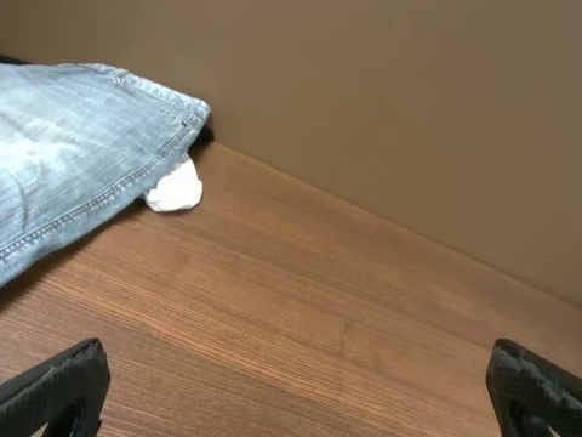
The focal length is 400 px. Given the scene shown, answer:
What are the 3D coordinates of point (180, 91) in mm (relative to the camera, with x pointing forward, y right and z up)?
(588, -164, 188)

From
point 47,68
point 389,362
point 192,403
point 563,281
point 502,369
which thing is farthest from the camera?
point 563,281

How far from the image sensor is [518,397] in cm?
8.2

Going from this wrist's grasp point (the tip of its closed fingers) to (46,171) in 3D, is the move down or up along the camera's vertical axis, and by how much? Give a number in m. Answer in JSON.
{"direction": "up", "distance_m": 0.073}

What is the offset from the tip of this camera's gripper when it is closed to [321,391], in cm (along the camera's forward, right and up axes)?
(21.2, 2.3, -10.2)

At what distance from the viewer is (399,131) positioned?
565 mm

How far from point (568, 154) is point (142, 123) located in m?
0.570

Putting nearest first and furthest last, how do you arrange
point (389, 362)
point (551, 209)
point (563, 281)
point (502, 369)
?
point (502, 369)
point (389, 362)
point (551, 209)
point (563, 281)

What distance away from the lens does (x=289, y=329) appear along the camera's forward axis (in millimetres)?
348

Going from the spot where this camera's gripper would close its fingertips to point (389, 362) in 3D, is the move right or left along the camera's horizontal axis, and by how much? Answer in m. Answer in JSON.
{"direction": "right", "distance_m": 0.091}

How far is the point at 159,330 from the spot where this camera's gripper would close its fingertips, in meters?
0.227

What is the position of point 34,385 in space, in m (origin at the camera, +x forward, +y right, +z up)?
(0.071, -0.046, -0.030)

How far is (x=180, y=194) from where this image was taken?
43.5 centimetres

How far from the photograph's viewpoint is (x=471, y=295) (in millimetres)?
545

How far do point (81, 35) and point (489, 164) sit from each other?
0.618m

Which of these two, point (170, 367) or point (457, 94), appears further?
point (457, 94)

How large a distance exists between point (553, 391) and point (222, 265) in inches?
13.11

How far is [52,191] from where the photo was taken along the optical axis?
322mm

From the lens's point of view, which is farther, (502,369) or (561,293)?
(561,293)

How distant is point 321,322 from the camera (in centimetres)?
37.4

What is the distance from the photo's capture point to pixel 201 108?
1.859ft

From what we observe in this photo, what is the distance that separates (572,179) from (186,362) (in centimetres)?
58.2

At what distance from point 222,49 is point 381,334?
0.426m

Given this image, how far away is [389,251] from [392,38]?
28.4 cm

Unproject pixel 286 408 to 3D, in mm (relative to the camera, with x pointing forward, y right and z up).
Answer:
(283, -3, -137)

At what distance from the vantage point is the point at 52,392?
76mm

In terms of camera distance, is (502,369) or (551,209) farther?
(551,209)
